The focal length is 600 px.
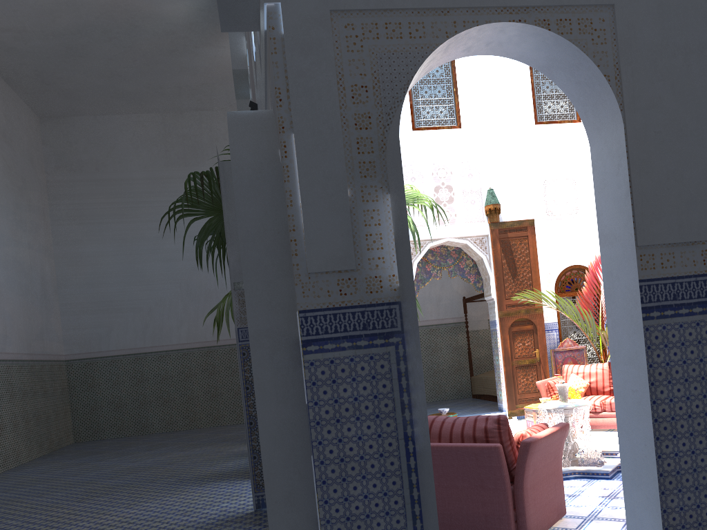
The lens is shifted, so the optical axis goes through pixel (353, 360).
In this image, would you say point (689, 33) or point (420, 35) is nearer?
point (420, 35)

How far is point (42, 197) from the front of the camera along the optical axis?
9362 mm

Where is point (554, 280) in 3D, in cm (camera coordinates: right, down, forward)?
(261, -104, 786)

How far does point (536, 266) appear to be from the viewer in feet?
25.3

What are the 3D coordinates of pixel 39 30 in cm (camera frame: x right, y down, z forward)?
(-374, -394, 721)

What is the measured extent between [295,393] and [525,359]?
20.8 feet

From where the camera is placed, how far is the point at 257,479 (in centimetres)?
399

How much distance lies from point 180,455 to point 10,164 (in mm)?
4763

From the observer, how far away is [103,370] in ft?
31.9

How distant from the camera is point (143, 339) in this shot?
9.80 m

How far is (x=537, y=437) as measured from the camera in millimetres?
3033

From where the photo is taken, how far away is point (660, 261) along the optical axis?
6.28 ft

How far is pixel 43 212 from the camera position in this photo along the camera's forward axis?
932 centimetres

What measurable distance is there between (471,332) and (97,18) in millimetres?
7096

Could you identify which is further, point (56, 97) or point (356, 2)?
point (56, 97)

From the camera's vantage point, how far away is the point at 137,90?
9.00 m

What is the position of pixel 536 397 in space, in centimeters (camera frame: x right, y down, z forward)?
(233, 48, 772)

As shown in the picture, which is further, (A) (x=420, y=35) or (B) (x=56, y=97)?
(B) (x=56, y=97)

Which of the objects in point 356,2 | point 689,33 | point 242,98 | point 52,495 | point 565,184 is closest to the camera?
point 356,2

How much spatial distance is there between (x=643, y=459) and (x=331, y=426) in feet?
3.01

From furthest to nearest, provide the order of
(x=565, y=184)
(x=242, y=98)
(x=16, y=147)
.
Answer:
(x=16, y=147) → (x=565, y=184) → (x=242, y=98)

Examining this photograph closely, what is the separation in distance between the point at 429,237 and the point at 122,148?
5.49 meters

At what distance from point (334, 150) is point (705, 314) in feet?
4.20
